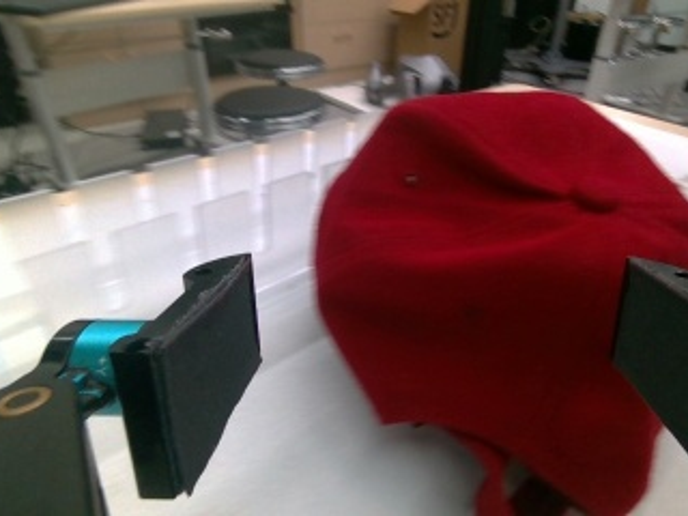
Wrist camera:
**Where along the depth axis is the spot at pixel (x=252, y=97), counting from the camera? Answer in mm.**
About 1396mm.

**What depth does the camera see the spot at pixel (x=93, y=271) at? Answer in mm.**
About 223mm.

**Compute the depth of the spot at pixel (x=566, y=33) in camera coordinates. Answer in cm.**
About 329.4cm.

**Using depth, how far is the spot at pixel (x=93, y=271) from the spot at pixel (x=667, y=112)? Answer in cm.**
About 313.3cm.

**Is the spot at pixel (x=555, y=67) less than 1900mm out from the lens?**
No.

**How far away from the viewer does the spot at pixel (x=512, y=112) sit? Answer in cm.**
About 18.2cm.

